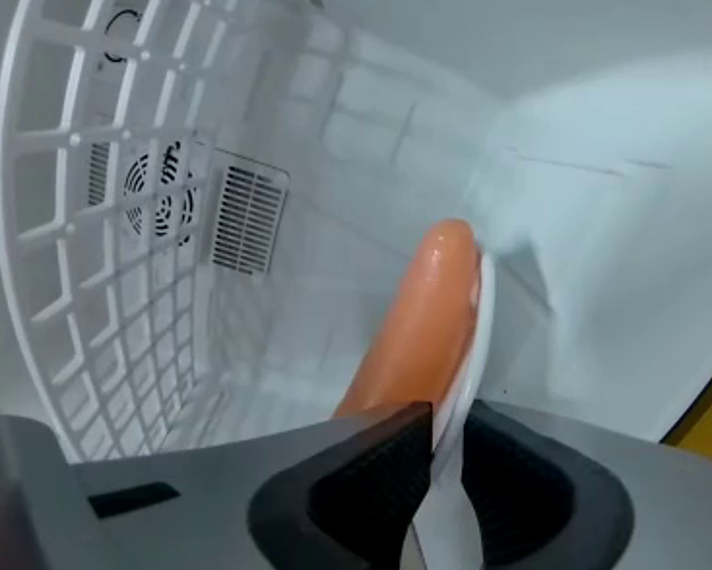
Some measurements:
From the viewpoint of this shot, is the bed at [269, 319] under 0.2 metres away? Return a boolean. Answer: I'd need a view that shows the bed, and this one doesn't.
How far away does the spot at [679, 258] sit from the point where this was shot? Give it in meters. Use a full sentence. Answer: In this image, the depth of the spot at [679, 258] is roughly 0.049 metres.
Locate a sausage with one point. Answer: [414, 330]
